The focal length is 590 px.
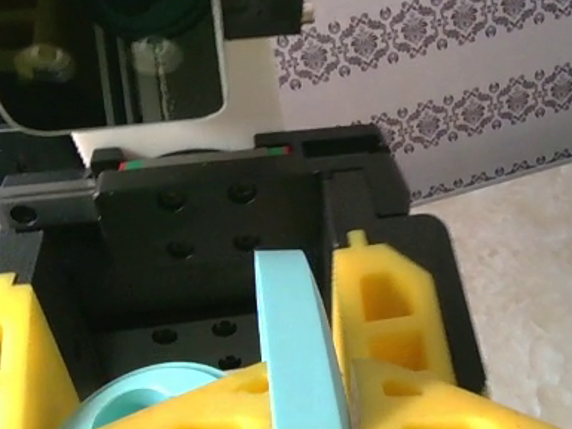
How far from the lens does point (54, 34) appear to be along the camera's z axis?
95 millimetres

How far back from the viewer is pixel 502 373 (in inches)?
20.80

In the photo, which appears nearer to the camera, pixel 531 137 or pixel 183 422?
pixel 183 422

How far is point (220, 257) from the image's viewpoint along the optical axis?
147mm

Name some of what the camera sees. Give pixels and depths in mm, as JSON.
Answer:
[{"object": "lid", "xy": [299, 355], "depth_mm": 78}]

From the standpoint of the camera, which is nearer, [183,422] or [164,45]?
[183,422]

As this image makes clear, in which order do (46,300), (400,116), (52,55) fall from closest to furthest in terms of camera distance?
1. (52,55)
2. (46,300)
3. (400,116)

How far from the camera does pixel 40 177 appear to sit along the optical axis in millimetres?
142

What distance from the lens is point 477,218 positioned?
0.68 metres

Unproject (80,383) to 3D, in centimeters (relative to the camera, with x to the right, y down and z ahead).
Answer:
(-4.5, 3.7, 13.5)

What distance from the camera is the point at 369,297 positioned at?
119mm

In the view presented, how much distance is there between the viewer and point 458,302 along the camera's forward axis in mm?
119

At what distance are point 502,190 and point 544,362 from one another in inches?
9.72

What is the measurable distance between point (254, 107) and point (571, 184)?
0.65 metres

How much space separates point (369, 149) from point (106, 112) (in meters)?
0.07

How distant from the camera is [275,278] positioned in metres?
0.10

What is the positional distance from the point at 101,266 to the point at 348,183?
62 mm

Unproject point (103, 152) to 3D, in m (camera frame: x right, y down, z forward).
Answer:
(-0.044, -0.015, 0.143)
